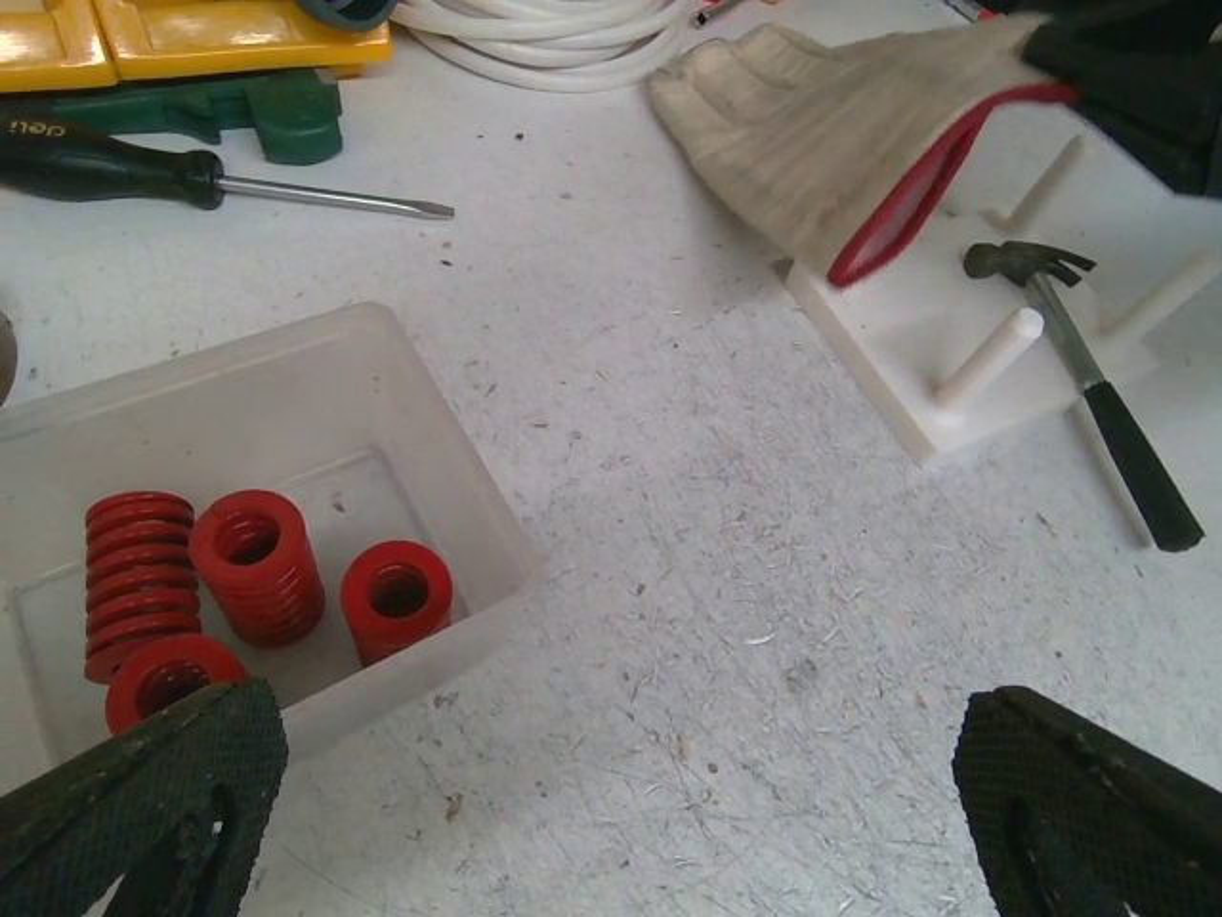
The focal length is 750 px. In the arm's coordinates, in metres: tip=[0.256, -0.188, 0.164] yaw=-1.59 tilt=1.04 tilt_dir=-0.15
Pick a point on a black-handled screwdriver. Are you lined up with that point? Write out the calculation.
Black-handled screwdriver: pixel (58, 161)
Where the gripper would land if lowered straight down: (530, 858)
Offset right in the image ≈ -0.208 m
Offset up in the image ≈ 0.239 m
Image right, in the arm's axes = (cos(yaw), sin(yaw)) = (cos(-1.59), sin(-1.59)) = (-0.019, -1.000)
Image up, in the arm's axes = (-sin(yaw), cos(yaw)) = (1.000, -0.019)
Move = offset right · image right + offset up · image up = -0.208 · (-0.019, -1.000) + 0.239 · (1.000, -0.019) = (0.243, 0.203) m
Goal = tip + move = (0.256, -0.188) + (0.243, 0.203) = (0.499, 0.015) m
Distance to move = √(0.243² + 0.203²) = 0.317 m
Lined up (within 0.02 m)? 0.317 ≥ 0.02, so no
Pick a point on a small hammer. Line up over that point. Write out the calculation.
Small hammer: pixel (1024, 262)
Where the gripper would land if lowered straight down: (530, 858)
Offset right in the image ≈ 0.233 m
Offset up in the image ≈ 0.273 m
Image right, in the arm's axes = (cos(yaw), sin(yaw)) = (cos(-1.59), sin(-1.59)) = (-0.019, -1.000)
Image up, in the arm's axes = (-sin(yaw), cos(yaw)) = (1.000, -0.019)
Move = offset right · image right + offset up · image up = 0.233 · (-0.019, -1.000) + 0.273 · (1.000, -0.019) = (0.269, -0.238) m
Goal = tip + move = (0.256, -0.188) + (0.269, -0.238) = (0.525, -0.426) m
Distance to move = √(0.269² + (-0.238)²) = 0.359 m
Lined up before moving (within 0.02 m)? 0.359 ≥ 0.02, so no
